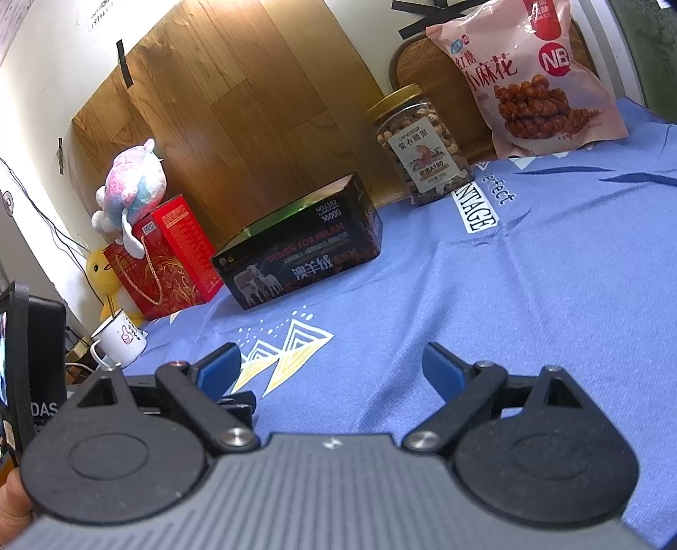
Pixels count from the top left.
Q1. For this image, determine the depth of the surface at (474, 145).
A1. roughly 42.6 cm

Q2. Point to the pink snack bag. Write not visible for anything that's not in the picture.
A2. (525, 81)

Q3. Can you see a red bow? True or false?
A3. false

